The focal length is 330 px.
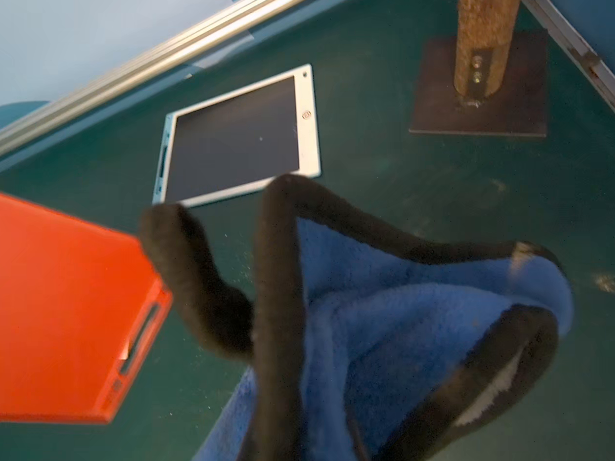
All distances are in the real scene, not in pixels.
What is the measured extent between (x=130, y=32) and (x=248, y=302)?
0.604 metres

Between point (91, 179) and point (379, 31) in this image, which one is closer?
point (379, 31)

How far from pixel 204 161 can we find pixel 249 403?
48.7cm

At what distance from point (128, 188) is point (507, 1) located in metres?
0.576

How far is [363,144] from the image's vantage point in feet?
1.418

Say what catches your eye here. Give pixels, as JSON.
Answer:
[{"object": "blue cloth", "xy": [382, 324]}]

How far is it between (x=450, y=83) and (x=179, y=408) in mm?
498

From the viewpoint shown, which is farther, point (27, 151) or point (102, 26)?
point (27, 151)

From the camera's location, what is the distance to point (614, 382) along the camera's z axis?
0.946 ft

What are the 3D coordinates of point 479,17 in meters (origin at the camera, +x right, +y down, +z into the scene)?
(0.149, -0.174, 0.277)

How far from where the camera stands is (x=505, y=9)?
0.887ft

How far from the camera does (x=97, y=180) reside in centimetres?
59.7

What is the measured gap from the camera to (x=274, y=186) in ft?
0.258

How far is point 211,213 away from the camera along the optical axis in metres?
0.482

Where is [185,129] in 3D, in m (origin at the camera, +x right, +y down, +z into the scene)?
(-0.215, -0.168, 0.557)

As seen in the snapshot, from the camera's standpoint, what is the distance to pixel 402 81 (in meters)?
0.442

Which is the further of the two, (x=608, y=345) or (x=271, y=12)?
(x=271, y=12)

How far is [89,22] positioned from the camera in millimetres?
477
